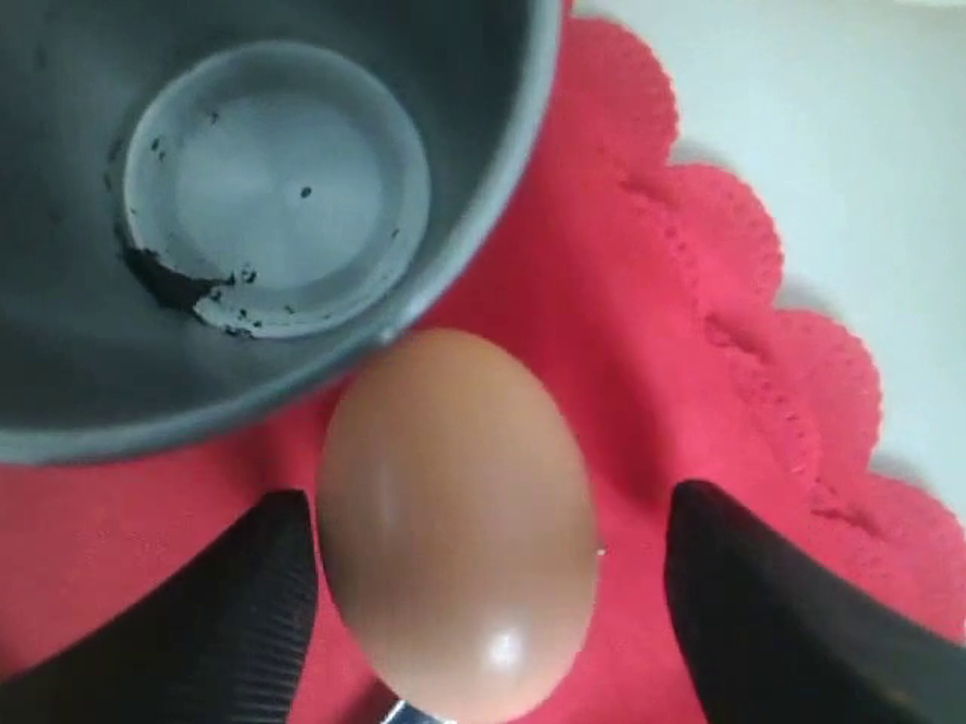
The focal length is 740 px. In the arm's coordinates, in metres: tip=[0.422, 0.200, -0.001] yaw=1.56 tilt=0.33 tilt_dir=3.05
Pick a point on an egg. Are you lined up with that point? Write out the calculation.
Egg: pixel (452, 513)
Where the gripper would land: (489, 540)
Gap right in the image ≈ -0.006 m
Gap up in the image ≈ 0.010 m
Image right, in the arm's axes = (cos(yaw), sin(yaw)) = (cos(1.56), sin(1.56)) = (0.011, 1.000)
Image up, in the arm's axes = (-sin(yaw), cos(yaw)) = (-1.000, 0.011)
Move = gap right × image right + gap up × image up = -0.006 × (0.011, 1.000) + 0.010 × (-1.000, 0.011) = (-0.010, -0.006) m
Goal = tip + move = (0.422, 0.200) + (-0.010, -0.006) = (0.412, 0.194) m
Length of the move = √((-0.010)² + (-0.006)²) = 0.012 m
Lined up (within 0.02 m)? 0.012 < 0.02, so yes
